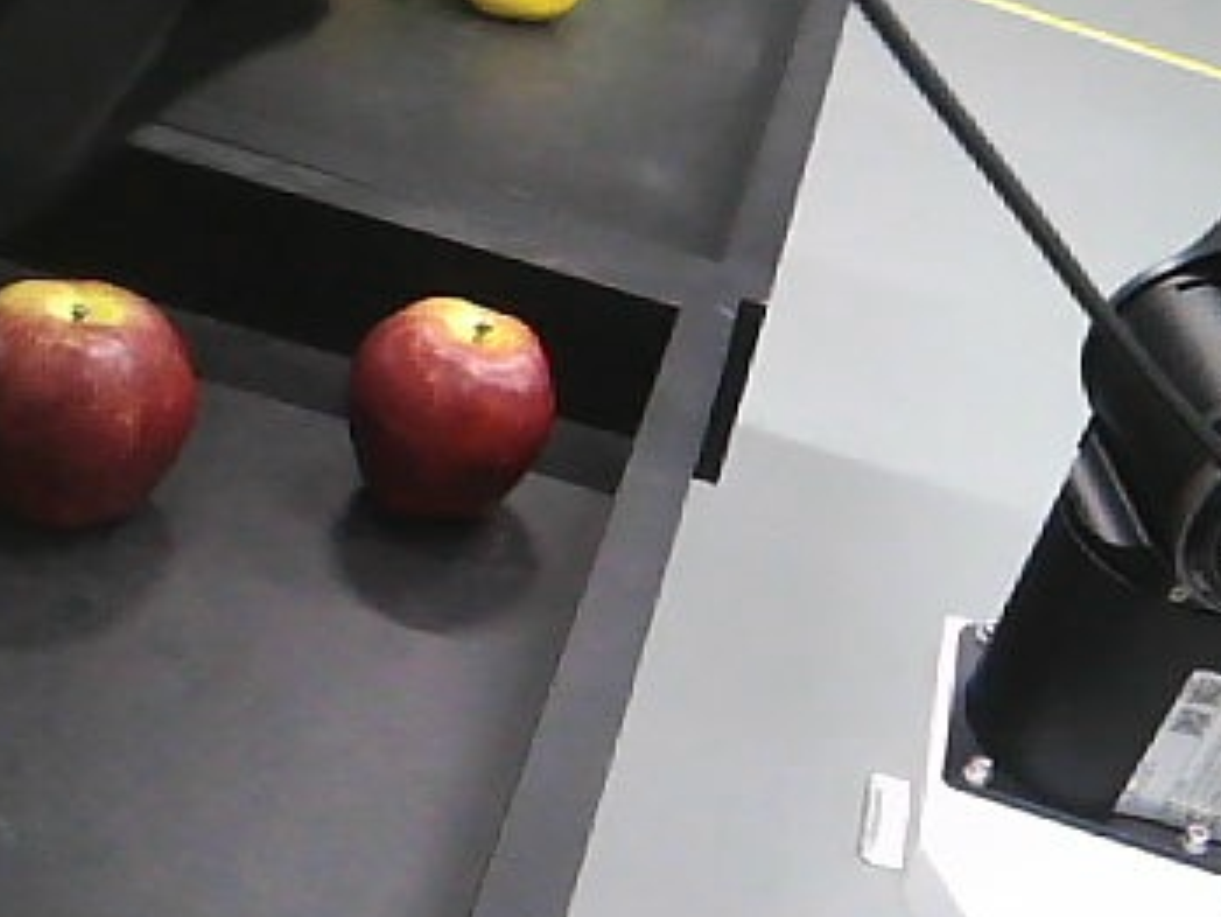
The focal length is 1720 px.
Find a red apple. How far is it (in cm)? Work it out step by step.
Location: (78, 393)
Endpoints: (76, 281), (76, 526)
Apparent size = 526 - 281 = 245 px
Physical size ≈ 8.4 cm
Distance = focal length · physical size / apparent size = 1720 · 8.4 / 245 = 59.0 cm
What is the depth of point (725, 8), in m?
1.202
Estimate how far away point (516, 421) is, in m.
0.650
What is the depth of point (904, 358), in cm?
237.8
